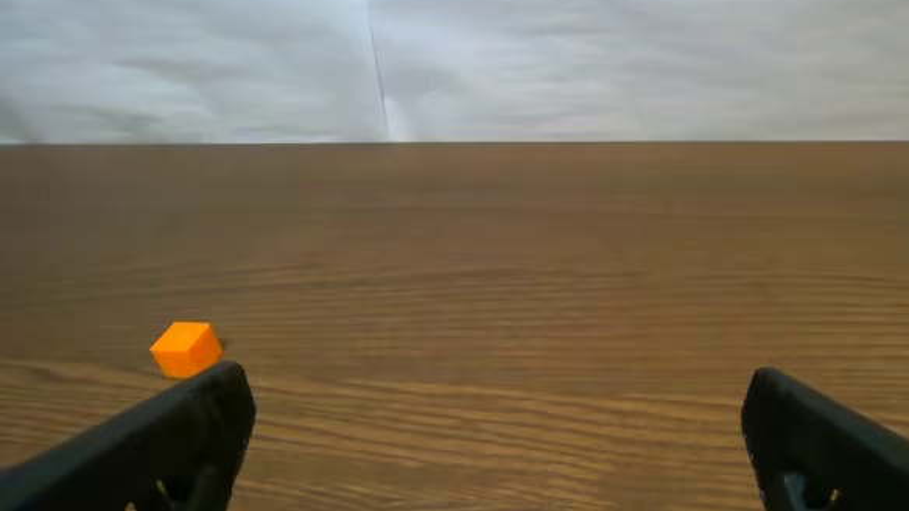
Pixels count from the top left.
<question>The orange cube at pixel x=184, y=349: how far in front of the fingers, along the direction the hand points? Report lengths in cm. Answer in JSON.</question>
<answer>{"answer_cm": 17.4}</answer>
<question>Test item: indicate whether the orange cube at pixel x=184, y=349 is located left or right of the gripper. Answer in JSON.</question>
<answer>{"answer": "left"}</answer>
